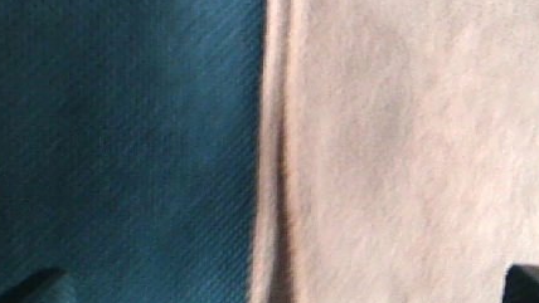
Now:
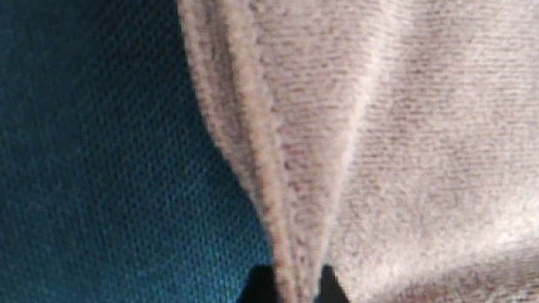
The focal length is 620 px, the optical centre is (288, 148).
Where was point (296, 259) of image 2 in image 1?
moved
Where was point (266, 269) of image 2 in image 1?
on the gripper
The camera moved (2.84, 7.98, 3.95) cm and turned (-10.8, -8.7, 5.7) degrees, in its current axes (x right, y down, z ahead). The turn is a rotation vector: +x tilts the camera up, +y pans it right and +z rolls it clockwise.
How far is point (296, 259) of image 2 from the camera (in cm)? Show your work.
In image 1: it moved, so can't triangulate
Depth by eye ≈ 11.7 cm
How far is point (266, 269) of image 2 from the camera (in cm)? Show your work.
In image 1: it moves with the camera, so can't triangulate
Depth by eye ≈ 11.5 cm
